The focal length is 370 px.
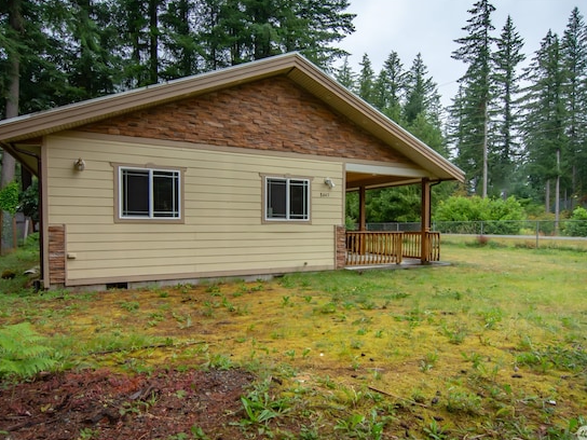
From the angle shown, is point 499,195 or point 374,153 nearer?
point 374,153

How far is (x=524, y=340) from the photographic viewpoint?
385cm

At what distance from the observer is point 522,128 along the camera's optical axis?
32.7m

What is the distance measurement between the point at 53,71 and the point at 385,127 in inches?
596

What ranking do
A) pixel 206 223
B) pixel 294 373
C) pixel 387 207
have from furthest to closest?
1. pixel 387 207
2. pixel 206 223
3. pixel 294 373

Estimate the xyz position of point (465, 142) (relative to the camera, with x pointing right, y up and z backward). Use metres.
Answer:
(15.77, 7.06, -33.15)

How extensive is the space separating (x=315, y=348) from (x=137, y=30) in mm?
18856

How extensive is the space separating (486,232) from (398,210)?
16.5 feet

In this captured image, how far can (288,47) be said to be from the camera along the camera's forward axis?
19084 mm

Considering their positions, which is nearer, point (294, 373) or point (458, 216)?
point (294, 373)

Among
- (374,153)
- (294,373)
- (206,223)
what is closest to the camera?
(294,373)

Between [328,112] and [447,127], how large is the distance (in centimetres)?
3485

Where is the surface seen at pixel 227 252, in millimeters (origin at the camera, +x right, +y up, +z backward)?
(-1393, -698, -7903)

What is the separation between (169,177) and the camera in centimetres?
738

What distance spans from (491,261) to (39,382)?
11.9 m

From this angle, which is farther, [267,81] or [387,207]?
[387,207]

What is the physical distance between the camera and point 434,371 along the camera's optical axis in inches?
122

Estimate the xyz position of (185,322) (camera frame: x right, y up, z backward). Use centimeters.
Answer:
(-137, -131, -476)

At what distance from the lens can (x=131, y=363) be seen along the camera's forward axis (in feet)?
10.5

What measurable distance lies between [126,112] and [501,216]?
21.4 metres

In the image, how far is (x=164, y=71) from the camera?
1801 cm

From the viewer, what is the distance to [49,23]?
14.3 m

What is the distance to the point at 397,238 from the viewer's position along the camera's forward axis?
396 inches
